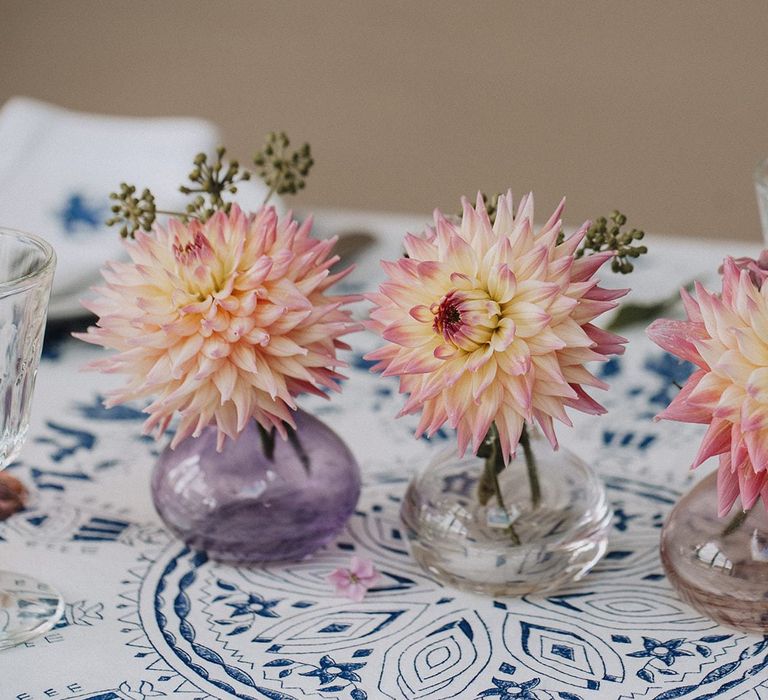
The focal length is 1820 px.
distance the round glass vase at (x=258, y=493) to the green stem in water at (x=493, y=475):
0.10 m
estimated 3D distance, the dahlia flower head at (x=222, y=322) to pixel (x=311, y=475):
0.10 m
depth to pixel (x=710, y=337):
0.68 m
